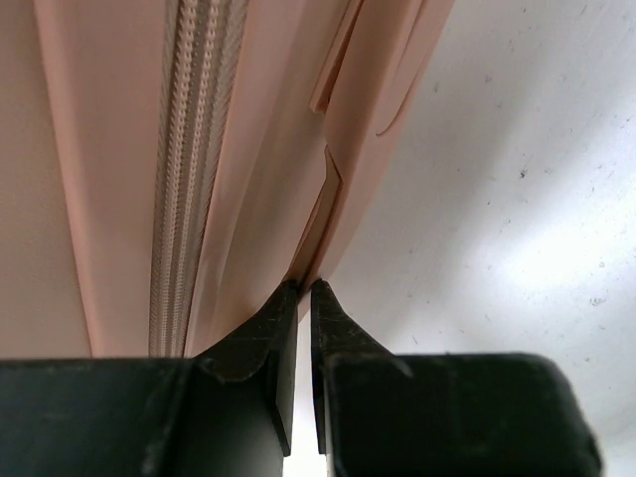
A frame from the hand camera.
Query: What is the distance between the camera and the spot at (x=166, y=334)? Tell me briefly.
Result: That's 212 mm.
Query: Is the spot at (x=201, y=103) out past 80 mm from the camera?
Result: Yes
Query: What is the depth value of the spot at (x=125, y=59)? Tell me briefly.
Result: About 130 mm.
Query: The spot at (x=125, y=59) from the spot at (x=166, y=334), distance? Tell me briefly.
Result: I'd say 140 mm.
